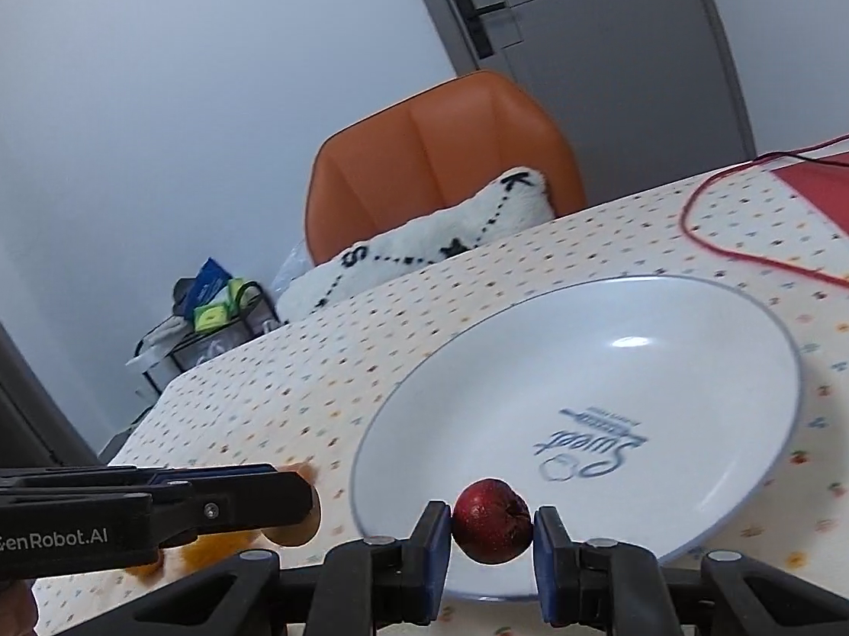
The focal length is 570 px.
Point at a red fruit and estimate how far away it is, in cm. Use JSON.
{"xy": [493, 521], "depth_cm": 12.7}
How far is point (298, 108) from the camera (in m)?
1.740
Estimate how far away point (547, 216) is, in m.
0.891
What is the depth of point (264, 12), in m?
1.530
